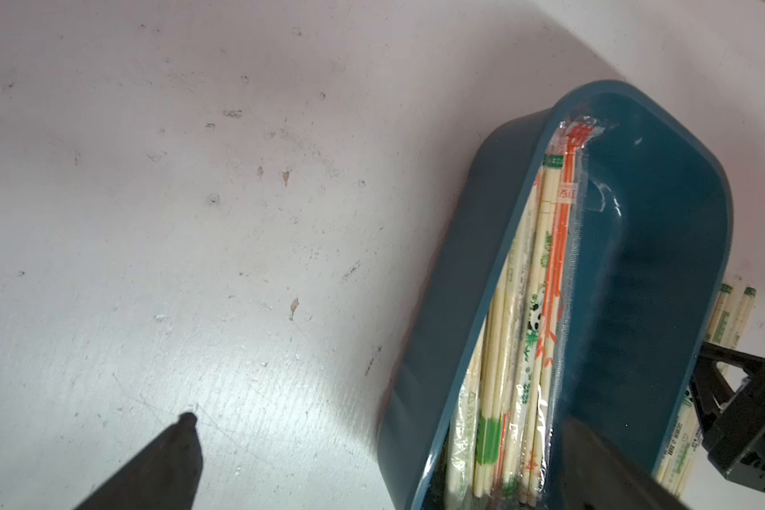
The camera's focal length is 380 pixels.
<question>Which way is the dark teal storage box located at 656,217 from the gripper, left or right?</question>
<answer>Right.</answer>
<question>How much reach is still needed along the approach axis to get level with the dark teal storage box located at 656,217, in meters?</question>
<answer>0.17 m.</answer>
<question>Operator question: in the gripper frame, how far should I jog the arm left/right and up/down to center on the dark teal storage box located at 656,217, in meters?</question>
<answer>Right 0.19 m and down 0.02 m.</answer>
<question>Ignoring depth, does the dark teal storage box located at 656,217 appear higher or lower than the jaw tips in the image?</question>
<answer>Higher.</answer>
